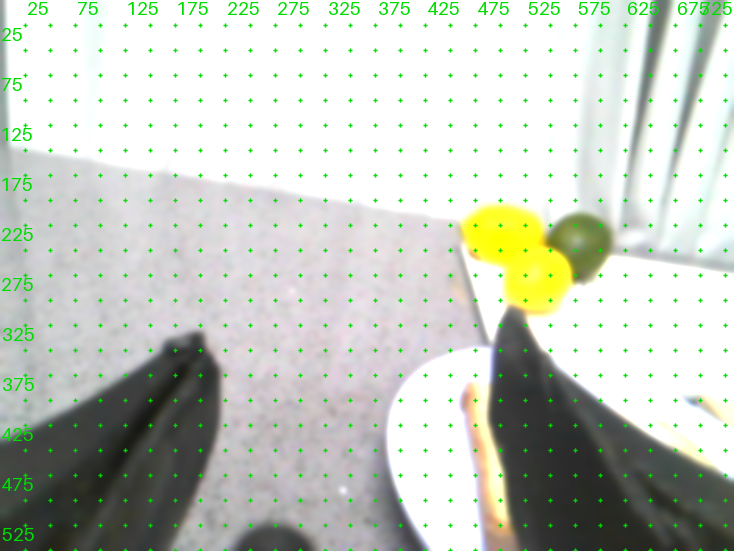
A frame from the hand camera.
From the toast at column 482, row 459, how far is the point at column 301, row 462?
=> 10.1 centimeters
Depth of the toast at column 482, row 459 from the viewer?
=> 31.1 centimeters
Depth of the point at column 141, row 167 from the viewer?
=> 75.3 centimeters
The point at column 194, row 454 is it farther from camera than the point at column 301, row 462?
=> No
